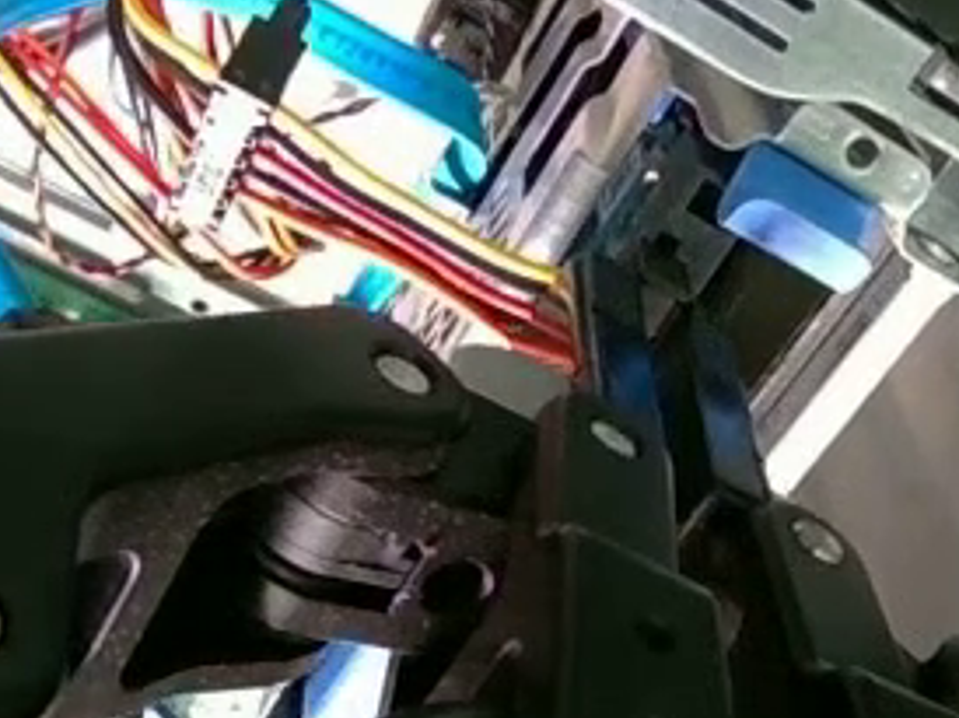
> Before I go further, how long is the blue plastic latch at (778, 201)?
18 mm
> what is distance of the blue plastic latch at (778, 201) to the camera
144 mm
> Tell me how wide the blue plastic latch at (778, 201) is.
10 mm
